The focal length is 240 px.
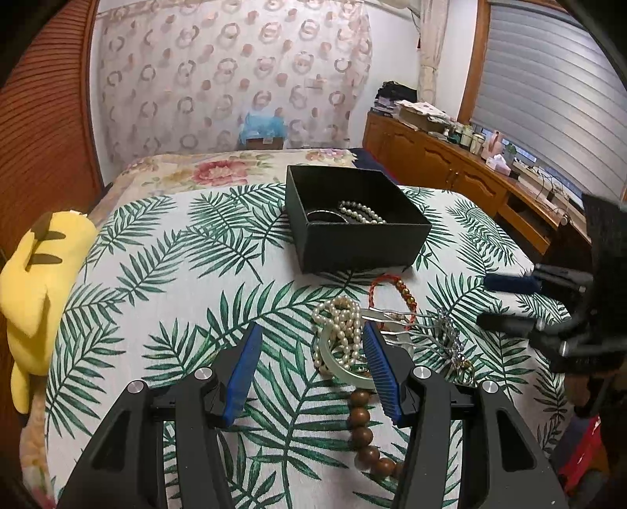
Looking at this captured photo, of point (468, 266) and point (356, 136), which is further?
point (356, 136)

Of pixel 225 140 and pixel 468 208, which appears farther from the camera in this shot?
pixel 225 140

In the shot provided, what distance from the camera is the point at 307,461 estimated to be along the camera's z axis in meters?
0.11

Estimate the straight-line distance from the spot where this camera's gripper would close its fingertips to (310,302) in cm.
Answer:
7.3

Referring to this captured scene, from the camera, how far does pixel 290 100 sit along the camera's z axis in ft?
5.48

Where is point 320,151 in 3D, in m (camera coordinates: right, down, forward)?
(0.042, -0.684, 1.320)

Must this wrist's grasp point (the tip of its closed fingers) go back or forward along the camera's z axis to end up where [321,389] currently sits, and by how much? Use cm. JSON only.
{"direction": "forward", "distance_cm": 2.0}

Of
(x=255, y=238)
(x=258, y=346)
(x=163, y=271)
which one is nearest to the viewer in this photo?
(x=258, y=346)

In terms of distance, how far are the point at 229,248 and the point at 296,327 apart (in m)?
0.11

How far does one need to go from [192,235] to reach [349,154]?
4.445 feet

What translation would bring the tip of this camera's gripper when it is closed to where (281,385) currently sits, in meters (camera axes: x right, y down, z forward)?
(-0.021, 0.046, 0.019)

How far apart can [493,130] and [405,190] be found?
5.709ft

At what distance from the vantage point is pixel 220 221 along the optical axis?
0.27 meters

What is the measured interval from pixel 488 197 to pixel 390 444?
144.0 cm

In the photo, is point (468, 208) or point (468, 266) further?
point (468, 208)

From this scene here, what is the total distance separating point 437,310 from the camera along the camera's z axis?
0.21 meters

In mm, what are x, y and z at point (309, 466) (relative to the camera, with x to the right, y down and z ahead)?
(-2, 122, 110)

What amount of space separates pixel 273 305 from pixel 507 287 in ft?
0.71

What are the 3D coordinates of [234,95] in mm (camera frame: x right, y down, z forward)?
(-629, -1367, 1496)

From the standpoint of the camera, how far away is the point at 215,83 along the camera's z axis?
1354mm

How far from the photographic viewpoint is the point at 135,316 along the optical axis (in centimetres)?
16.5

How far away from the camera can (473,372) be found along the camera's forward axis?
0.16 meters

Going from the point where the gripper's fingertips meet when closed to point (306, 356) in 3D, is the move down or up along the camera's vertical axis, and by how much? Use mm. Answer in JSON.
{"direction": "down", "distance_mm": 31}

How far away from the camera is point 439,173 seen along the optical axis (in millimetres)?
1388

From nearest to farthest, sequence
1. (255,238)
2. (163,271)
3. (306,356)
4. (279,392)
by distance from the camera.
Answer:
(279,392), (306,356), (163,271), (255,238)

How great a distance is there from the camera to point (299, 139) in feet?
6.34

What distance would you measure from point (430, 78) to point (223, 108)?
70.08 inches
